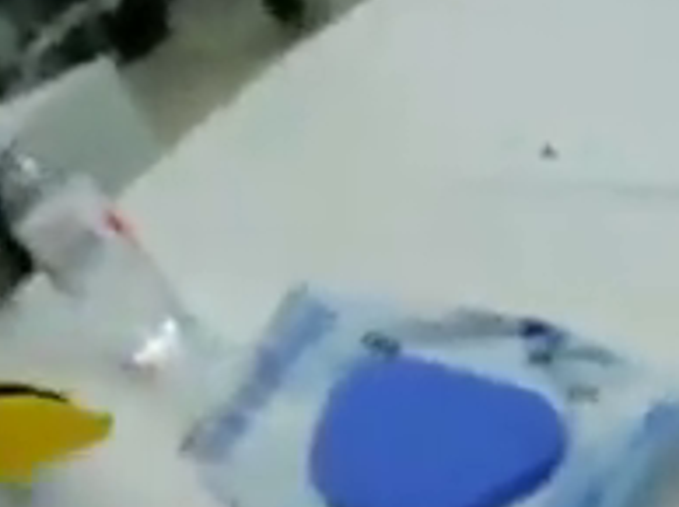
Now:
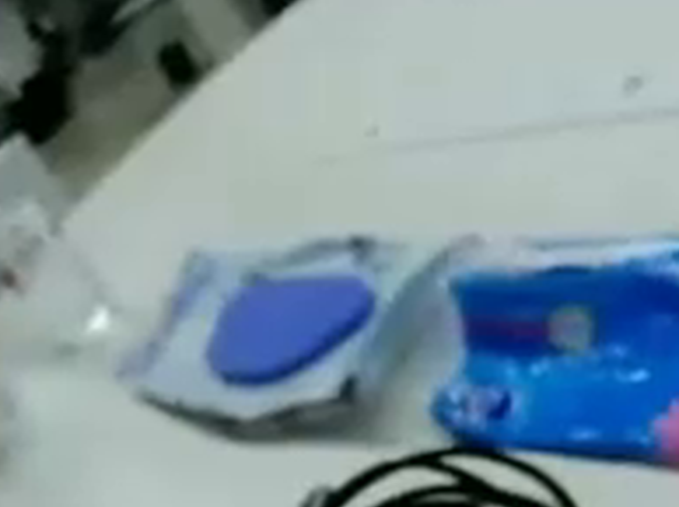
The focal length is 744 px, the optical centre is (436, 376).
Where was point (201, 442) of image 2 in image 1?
out of view
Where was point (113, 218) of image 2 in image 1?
[198, 189]
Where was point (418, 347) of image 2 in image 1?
out of view
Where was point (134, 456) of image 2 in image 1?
out of view
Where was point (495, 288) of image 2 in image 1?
out of view
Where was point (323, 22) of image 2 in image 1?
out of view
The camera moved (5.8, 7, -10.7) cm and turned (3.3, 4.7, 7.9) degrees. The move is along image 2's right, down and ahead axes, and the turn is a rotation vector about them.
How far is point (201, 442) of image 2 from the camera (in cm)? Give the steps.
Same point in image 1: out of view, so can't triangulate
Estimated depth ≈ 36.4 cm
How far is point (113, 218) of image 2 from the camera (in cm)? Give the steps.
Same point in image 1: (198, 189)
Lens distortion: too large to triangulate
Estimated depth ≈ 71.6 cm
